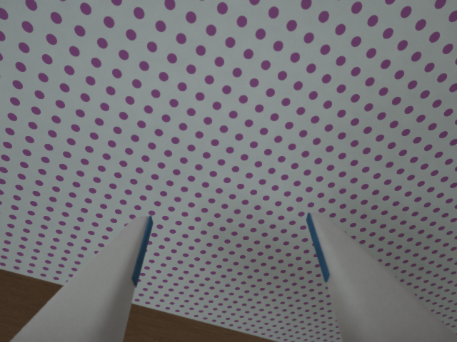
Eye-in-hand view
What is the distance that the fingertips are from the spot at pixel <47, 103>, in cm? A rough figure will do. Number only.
11
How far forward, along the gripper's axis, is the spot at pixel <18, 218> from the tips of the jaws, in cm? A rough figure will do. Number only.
5
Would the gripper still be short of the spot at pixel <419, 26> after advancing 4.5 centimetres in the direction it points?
Yes
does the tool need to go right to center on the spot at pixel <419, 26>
Yes
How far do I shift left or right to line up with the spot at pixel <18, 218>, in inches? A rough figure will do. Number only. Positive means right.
-6
